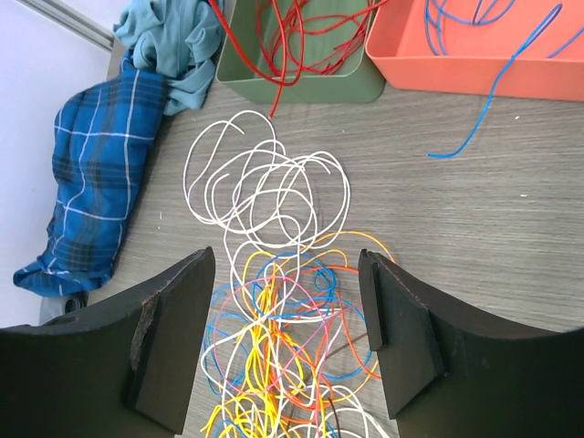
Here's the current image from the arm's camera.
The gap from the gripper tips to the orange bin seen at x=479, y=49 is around 28cm.
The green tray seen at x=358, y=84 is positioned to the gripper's right.
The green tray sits 32cm from the camera.
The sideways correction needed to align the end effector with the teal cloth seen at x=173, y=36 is 16cm left.
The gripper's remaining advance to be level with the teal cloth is 41cm.
